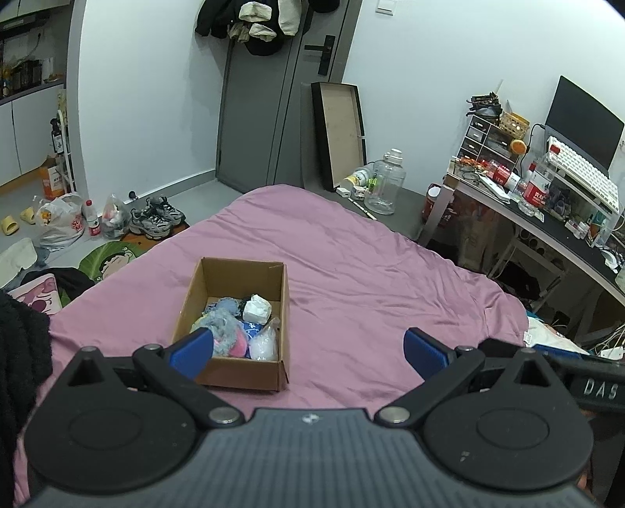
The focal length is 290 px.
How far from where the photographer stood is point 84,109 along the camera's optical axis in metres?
0.88

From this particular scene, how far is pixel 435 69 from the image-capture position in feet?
3.03

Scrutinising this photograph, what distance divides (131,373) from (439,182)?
51.55 inches

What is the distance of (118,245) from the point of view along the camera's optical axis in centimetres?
119.9

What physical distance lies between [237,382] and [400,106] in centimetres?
121.3

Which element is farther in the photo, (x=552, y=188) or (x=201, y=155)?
(x=201, y=155)

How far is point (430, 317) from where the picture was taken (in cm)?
59.0

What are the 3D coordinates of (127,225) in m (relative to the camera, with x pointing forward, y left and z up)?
(1.261, 0.920, 0.178)

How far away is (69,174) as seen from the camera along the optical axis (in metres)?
1.16

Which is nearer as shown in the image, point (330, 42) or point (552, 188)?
point (552, 188)

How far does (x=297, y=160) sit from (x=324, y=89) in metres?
0.59

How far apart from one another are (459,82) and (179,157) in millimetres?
1535

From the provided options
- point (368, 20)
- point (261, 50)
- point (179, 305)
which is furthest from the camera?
point (261, 50)

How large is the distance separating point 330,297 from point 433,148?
90.5cm

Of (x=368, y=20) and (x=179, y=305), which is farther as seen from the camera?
(x=368, y=20)

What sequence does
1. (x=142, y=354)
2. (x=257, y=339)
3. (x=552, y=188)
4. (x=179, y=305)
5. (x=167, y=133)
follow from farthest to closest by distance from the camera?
1. (x=167, y=133)
2. (x=552, y=188)
3. (x=179, y=305)
4. (x=257, y=339)
5. (x=142, y=354)

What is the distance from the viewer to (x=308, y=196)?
897mm

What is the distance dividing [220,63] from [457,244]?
5.344 ft

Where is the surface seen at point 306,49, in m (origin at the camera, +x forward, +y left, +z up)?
(1.164, 0.016, 1.042)

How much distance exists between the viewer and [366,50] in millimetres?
1035

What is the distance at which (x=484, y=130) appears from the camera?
0.83 m

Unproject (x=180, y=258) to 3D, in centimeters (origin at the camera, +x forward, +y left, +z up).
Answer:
(60.2, 28.6, 0.6)

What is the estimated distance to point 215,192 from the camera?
5.821ft
